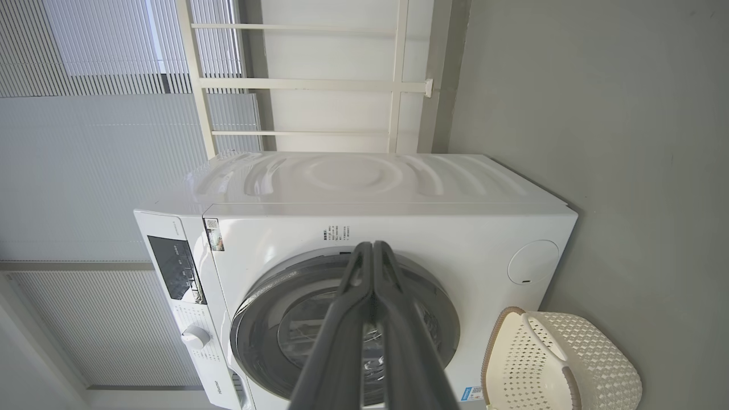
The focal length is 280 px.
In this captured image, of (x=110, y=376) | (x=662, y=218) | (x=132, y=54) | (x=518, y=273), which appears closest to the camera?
(x=662, y=218)

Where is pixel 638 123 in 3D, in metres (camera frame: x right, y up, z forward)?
(0.413, 0.120, 0.402)

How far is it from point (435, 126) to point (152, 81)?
1123 millimetres

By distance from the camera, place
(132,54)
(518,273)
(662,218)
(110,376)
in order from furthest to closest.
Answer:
(110,376) → (132,54) → (518,273) → (662,218)

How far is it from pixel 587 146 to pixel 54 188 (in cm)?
193.7

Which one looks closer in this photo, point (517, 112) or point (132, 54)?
point (517, 112)

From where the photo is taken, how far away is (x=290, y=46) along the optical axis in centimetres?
102.3

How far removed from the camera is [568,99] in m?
0.540

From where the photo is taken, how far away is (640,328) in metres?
0.402

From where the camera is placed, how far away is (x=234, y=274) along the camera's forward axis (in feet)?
1.528

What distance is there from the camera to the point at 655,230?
38.4cm

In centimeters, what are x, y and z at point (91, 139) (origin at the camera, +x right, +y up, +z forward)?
(-114.8, 26.9, 113.0)

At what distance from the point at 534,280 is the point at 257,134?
100.5 cm

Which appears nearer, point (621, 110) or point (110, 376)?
point (621, 110)

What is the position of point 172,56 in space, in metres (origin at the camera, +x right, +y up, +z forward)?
(-0.734, 0.564, 1.043)

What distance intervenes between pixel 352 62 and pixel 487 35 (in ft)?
1.560

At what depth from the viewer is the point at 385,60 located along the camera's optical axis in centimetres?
106.2

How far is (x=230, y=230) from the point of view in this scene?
0.435 m

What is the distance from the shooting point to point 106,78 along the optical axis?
104.9 cm

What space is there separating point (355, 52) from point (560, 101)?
2.438 ft

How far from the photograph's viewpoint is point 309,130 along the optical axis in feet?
3.776

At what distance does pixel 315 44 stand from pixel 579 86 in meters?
0.862

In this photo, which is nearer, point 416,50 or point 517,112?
point 517,112
